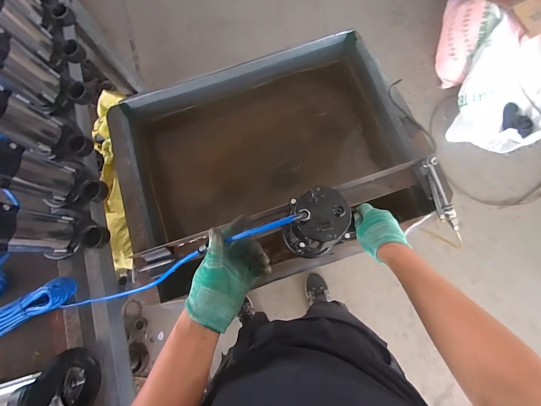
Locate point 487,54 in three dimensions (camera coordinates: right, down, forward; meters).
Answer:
(1.074, -0.735, 1.318)

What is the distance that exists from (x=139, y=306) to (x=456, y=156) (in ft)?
6.007

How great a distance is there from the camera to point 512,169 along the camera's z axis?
53.89 inches

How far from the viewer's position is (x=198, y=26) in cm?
164.1

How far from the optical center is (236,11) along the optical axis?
166.7cm

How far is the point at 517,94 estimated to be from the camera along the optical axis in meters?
1.385

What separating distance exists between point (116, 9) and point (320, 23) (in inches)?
48.14

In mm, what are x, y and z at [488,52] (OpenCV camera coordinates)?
(1077, -741, 1313)

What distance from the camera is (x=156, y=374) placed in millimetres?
339

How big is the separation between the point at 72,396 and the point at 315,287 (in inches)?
38.13

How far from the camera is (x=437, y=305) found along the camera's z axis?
1.263ft

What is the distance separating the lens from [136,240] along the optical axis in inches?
25.27

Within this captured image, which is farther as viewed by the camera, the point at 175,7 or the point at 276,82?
the point at 175,7

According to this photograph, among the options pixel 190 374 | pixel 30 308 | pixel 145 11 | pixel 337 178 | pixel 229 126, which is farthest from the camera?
pixel 145 11

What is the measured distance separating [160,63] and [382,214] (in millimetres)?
1601

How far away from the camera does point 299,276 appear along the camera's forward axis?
1333mm

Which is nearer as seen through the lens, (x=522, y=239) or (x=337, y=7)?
(x=522, y=239)

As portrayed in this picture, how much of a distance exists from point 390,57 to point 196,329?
1815 mm

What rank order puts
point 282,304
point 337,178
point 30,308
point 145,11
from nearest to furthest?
1. point 30,308
2. point 337,178
3. point 282,304
4. point 145,11

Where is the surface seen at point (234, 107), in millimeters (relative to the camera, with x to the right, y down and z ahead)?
(-105, -279, 774)

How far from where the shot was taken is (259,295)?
1.319m

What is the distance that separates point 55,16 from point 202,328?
0.931 metres
